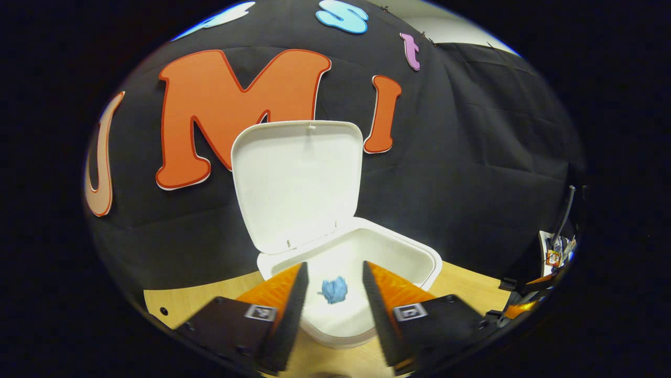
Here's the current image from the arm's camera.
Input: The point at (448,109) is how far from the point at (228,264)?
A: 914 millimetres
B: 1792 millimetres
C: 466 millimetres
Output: A
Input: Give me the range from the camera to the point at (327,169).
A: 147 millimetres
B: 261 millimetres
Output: B
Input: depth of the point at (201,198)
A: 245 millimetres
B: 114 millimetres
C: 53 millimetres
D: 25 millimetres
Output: A
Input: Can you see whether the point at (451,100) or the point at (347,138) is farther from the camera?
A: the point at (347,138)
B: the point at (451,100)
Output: B
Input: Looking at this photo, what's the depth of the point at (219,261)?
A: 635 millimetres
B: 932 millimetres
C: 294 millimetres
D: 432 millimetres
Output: C
